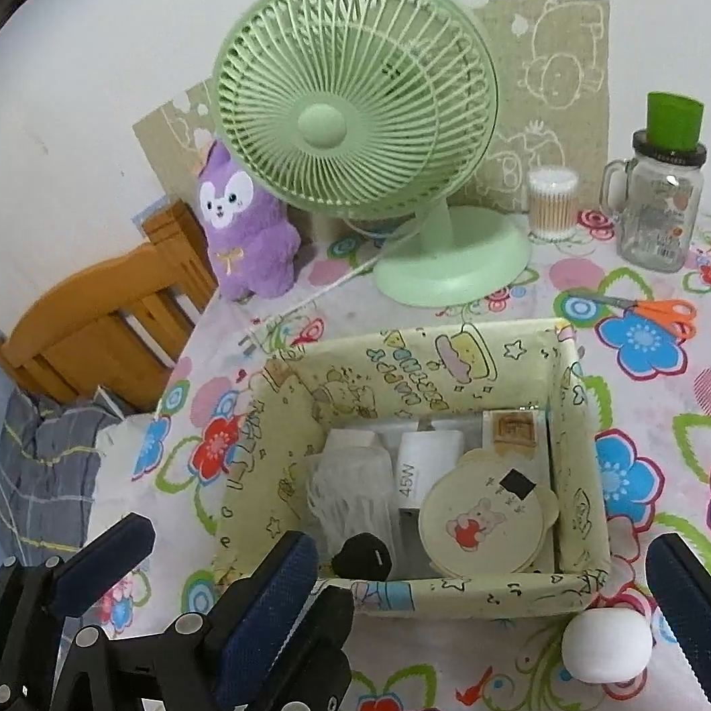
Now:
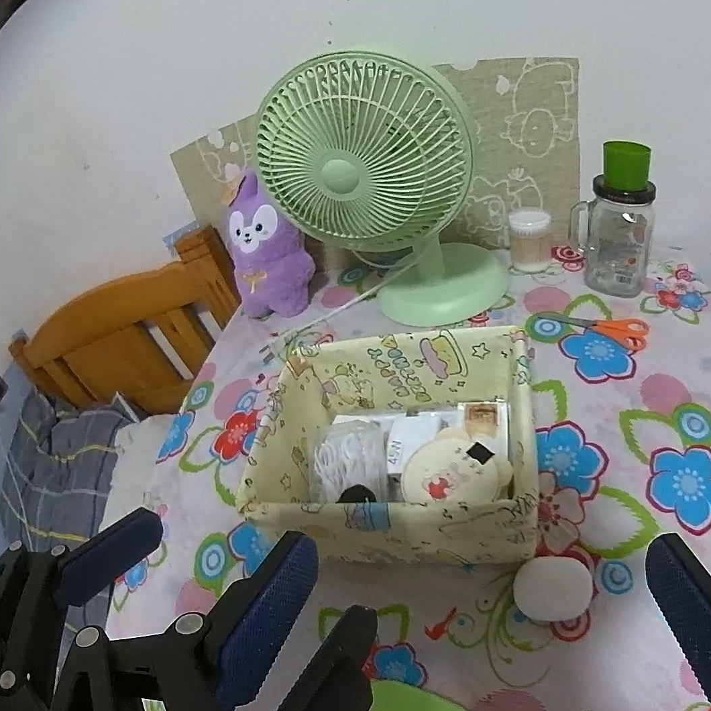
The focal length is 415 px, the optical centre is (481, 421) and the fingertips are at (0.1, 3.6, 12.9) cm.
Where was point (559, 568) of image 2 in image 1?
[615, 622]
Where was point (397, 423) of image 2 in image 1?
[407, 439]
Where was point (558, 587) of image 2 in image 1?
[614, 646]
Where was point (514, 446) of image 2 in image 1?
[560, 472]
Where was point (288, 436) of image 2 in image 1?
[271, 468]
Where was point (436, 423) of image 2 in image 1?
[457, 442]
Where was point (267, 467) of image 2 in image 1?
[247, 513]
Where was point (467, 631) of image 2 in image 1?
[505, 694]
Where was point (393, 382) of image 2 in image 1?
[400, 388]
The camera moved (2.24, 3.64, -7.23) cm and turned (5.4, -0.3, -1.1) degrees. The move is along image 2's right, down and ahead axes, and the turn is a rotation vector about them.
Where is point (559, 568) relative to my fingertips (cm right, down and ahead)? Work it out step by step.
In image 1: (615, 622)
Lens distortion: too large to triangulate
Depth ≈ 27.4 cm
Right of the camera ≈ 5.4 cm
Down from the camera ≈ 10.3 cm
From the fingertips = (right, down, depth) − fingertips = (5.4, 10.3, 27.4) − (0.1, 3.6, 12.9) = (5.3, 6.7, 14.5) cm
Between the fingers? no
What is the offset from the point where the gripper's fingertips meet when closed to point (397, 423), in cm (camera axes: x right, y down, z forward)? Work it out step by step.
In image 1: (407, 439)
Lens distortion: small
Without the rotation = (407, 439) rotated by (-5.4, 0.3, 1.1) degrees = (408, 477)
Parallax in y = 477 − 423 = 54 px
Pixels from centre = 477 − 421 = 56 px
Depth = (focal length × move down − pixels from centre × move ahead) ÷ parallax = (415 × 3.64 − 56 × (-7.23)) ÷ 54 = (1510.6 − (-404.88)) ÷ 54 = 1915.48 ÷ 54 = 35.5 cm
Right of the camera = (x − centre x) × depth ÷ focal length = (397 − 481) × 35.5 ÷ 415 = -7.2 cm
Down from the camera = (y − centre y) × depth ÷ focal length = (423 − 421) × 35.5 ÷ 415 = 0.2 cm
From the fingertips = (right, down, depth) − fingertips = (-7.2, 0.2, 35.5) − (0.1, 3.6, 12.9) = (-7.3, -3.4, 22.6) cm
Between the fingers? no
